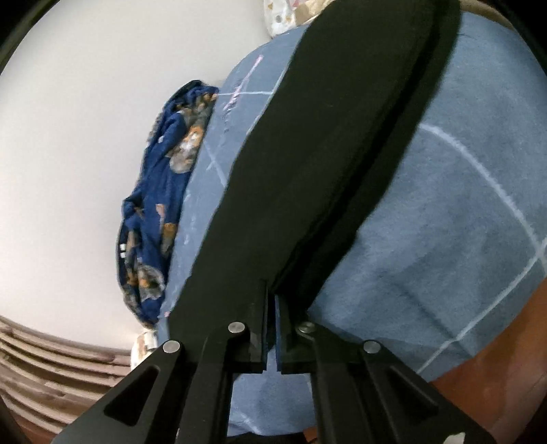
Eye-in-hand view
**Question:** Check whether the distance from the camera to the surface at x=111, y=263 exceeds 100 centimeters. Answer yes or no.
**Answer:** no

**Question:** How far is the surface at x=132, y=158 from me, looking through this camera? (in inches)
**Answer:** 18.8 inches

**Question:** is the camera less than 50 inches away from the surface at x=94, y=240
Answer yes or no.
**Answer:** yes

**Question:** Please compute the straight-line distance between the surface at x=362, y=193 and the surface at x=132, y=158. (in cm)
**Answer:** 62.3 centimeters

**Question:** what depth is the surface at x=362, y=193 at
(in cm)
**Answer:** 9.0 centimeters

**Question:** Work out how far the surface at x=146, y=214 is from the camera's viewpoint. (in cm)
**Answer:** 45.5 centimeters

